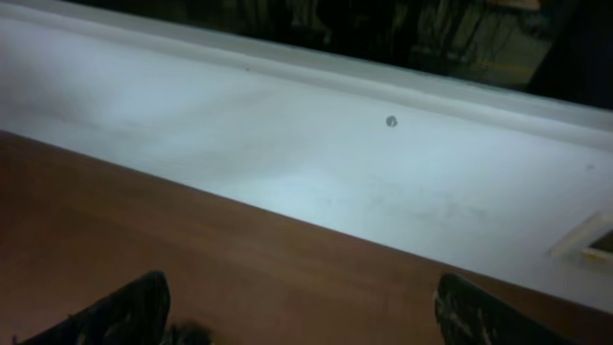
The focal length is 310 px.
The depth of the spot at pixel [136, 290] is 78 mm.
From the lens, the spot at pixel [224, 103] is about 557 mm away.
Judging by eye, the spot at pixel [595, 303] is 623 mm from the camera.
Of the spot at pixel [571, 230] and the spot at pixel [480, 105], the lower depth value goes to the spot at pixel [480, 105].
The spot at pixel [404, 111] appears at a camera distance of 457 mm.
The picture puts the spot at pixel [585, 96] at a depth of 434 mm.
